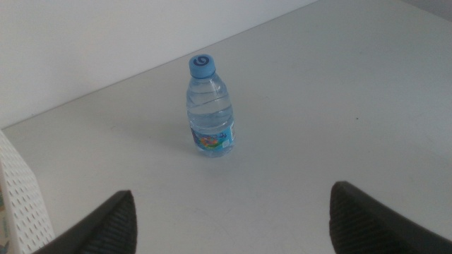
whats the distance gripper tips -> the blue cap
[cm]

28.9 cm

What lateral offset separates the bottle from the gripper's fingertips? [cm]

2.5 cm left

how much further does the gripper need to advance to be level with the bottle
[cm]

29.8 cm

